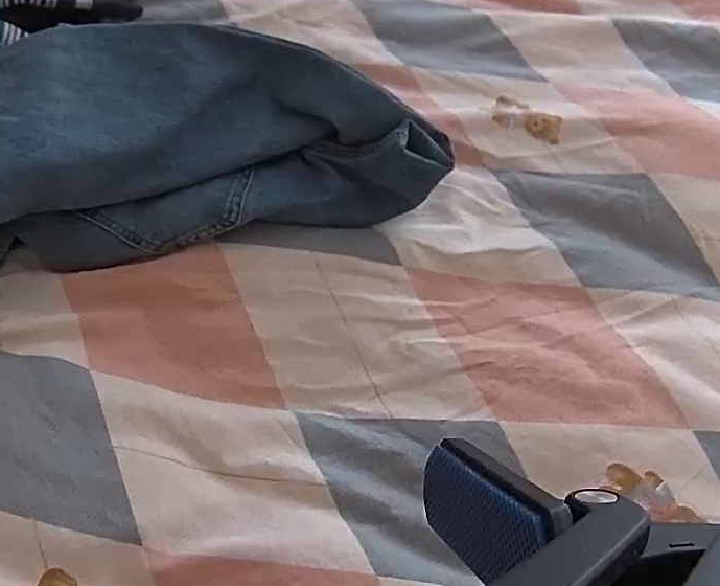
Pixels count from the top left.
**Point 586,331 and point 672,140: which of them is farther from the lens?**
Point 672,140.

**Point 253,235 and point 36,354: which of them is farther from the lens?**
Point 253,235.

**Point 269,188 and point 28,361: which of them is farther from the lens?**
Point 269,188.

**distance camera point 584,374
Report lengths in cm.**
51.4 cm.

**How distant is point 36,354 from point 28,361, in cm?**
0.8 cm.

